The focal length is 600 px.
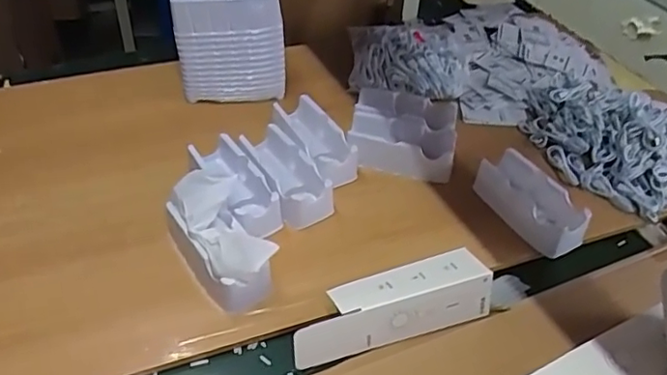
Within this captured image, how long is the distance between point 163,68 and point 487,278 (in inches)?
26.89

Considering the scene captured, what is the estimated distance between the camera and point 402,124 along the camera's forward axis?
930 millimetres

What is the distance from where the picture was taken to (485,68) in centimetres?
112.2

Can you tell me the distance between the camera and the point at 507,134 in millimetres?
1006

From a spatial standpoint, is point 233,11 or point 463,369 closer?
point 463,369

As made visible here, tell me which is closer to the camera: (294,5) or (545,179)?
(545,179)

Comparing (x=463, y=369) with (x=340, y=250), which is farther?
(x=340, y=250)

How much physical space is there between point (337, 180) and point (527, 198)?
0.268 m

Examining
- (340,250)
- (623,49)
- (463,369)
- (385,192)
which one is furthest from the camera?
(385,192)

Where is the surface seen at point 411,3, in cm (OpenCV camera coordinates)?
(17.0, -40.2, 129.6)

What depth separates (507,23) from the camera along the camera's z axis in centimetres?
126.9

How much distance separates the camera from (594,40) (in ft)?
1.191

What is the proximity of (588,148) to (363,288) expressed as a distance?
0.488 m

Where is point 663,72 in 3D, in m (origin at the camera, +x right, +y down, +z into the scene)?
(0.181, -0.063, 0.326)

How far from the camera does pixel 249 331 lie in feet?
2.255

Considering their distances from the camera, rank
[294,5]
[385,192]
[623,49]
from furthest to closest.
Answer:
[294,5] > [385,192] > [623,49]

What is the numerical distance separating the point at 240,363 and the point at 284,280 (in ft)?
0.374

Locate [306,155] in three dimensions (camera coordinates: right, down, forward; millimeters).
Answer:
(-37, -45, 830)

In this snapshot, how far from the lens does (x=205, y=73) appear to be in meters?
0.957

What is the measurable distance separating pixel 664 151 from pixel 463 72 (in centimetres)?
34.8

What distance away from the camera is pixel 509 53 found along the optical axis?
118.8 centimetres

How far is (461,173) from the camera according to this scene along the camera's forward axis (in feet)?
3.031

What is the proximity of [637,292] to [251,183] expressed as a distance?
524 millimetres
